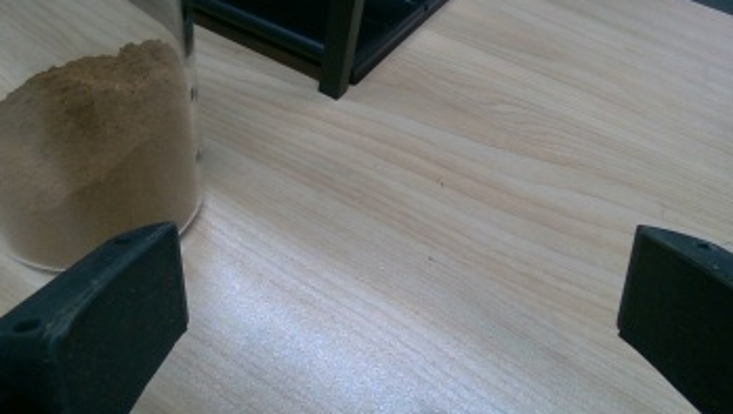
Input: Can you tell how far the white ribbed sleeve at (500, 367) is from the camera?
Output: Not in this picture
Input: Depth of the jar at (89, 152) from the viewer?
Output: 6 cm
